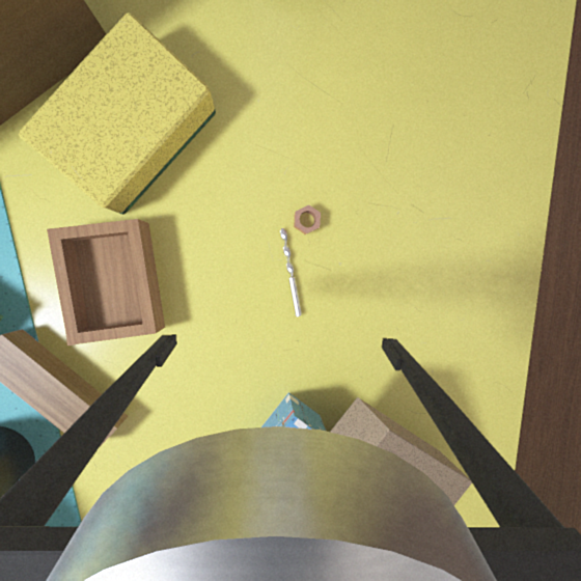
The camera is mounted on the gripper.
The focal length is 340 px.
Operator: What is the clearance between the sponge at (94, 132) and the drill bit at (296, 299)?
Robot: 9.4 centimetres
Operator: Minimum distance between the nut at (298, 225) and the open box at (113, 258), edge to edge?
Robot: 11.0 centimetres
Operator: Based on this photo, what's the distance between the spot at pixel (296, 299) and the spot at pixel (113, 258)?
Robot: 14.0 centimetres
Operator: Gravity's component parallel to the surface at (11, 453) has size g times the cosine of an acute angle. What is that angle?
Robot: 3 deg
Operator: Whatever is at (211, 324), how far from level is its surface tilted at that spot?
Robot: 0 deg
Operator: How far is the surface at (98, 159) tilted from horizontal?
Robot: 0 deg
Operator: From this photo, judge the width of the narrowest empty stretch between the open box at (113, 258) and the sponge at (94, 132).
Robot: 0.8 centimetres
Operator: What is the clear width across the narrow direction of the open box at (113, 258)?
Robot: 4.5 centimetres
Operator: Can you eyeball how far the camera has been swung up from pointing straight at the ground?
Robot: 7 deg
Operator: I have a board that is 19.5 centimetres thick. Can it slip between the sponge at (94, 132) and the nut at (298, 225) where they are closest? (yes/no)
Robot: No
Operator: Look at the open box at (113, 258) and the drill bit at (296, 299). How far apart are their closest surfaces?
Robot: 9.9 centimetres
